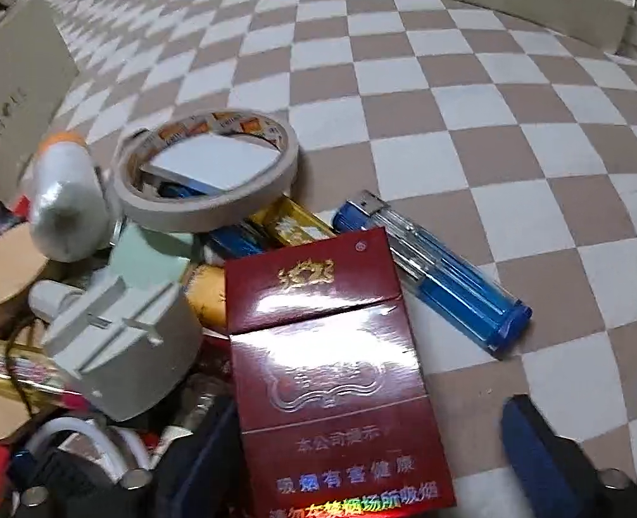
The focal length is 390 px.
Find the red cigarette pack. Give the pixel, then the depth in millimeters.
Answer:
[334,392], 103 millimeters

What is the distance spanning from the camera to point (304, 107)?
8.23 inches

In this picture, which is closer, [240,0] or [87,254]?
[87,254]

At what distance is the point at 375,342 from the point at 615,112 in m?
0.212

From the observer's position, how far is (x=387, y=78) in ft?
0.695

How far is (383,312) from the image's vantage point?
0.111 meters

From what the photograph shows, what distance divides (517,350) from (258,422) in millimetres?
94

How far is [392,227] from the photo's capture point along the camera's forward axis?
15.0cm

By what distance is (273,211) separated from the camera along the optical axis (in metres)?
0.167

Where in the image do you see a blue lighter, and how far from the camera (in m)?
[435, 278], 0.138 m

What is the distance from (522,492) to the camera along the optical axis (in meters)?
0.101

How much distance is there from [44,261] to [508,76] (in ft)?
0.924

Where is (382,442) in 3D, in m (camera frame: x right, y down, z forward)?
(0.016, 0.048, 0.094)

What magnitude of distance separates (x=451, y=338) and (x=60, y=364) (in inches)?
5.67

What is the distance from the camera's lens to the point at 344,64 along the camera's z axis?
0.226 metres

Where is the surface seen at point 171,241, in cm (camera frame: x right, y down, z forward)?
(-6.6, -0.9, 16.7)

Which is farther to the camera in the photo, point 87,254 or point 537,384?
point 87,254

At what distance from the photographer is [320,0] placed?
0.934 ft
